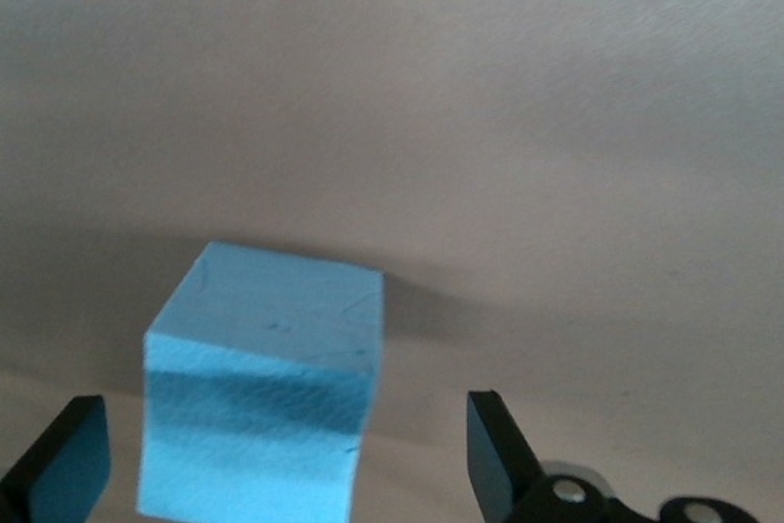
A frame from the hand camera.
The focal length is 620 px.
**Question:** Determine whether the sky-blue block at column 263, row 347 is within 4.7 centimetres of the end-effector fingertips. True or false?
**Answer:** true

